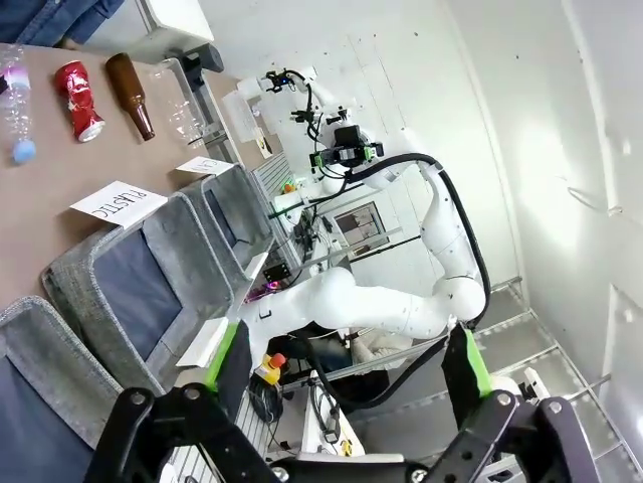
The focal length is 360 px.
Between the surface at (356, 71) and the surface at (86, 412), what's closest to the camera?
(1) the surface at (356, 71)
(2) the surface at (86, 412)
2
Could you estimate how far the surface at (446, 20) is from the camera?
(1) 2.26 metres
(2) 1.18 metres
1
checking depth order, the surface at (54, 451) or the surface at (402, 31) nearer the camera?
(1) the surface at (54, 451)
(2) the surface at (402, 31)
1
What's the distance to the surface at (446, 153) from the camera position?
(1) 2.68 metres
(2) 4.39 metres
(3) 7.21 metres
1
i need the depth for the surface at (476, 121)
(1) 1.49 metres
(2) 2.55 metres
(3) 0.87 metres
2
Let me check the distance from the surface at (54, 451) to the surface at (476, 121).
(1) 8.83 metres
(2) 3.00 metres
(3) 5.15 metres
2
